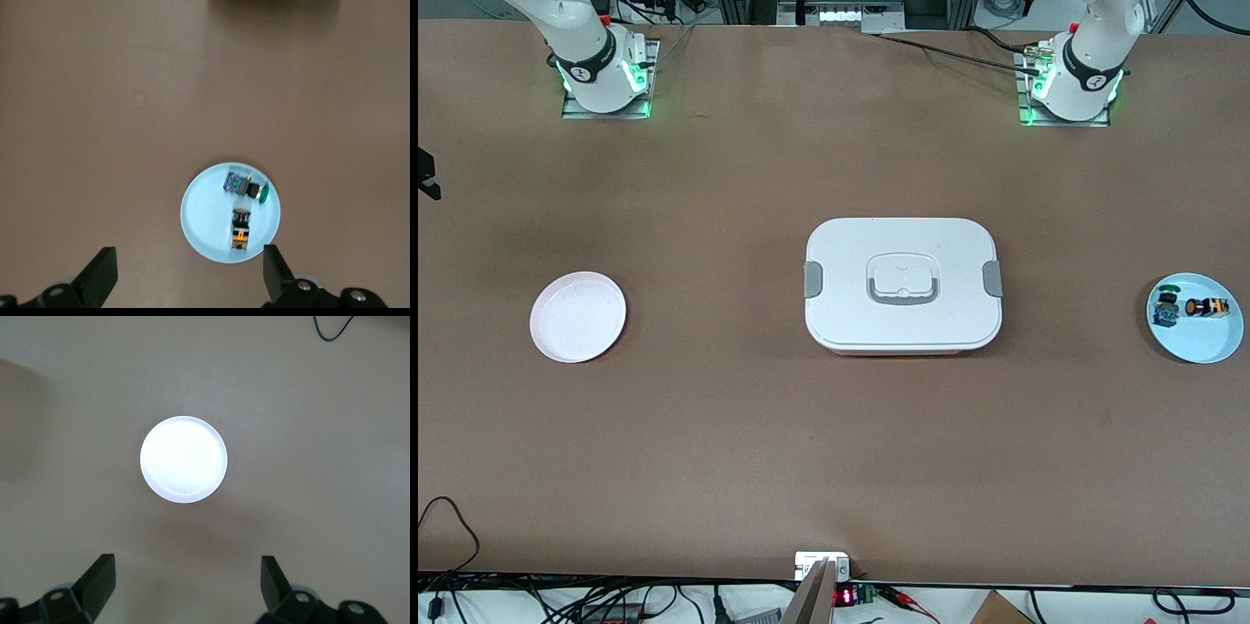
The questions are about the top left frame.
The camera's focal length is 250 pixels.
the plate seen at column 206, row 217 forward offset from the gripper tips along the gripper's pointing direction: 294 mm
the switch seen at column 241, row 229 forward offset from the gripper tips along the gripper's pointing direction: 260 mm
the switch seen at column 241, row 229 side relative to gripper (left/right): Right
